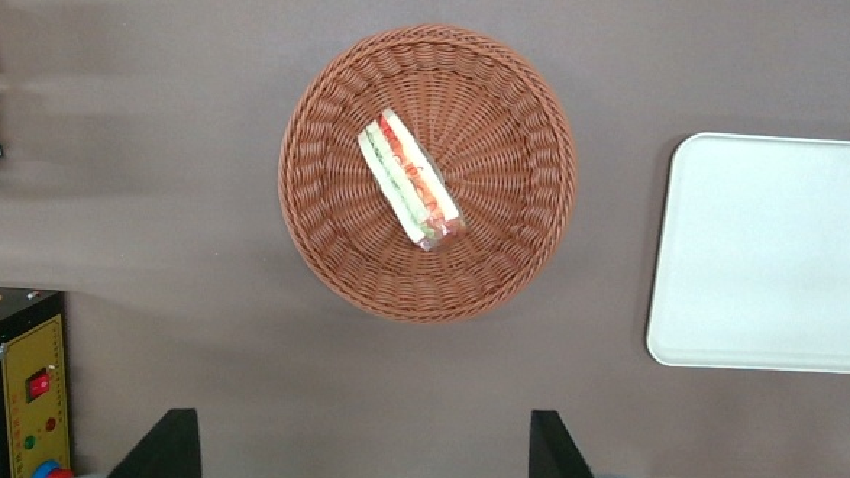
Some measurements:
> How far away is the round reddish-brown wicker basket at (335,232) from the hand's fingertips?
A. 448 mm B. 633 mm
A
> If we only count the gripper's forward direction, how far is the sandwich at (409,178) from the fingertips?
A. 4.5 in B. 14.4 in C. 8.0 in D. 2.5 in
B
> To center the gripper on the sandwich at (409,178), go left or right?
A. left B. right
B
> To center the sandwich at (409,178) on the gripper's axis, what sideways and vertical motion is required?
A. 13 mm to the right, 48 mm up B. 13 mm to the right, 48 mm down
A
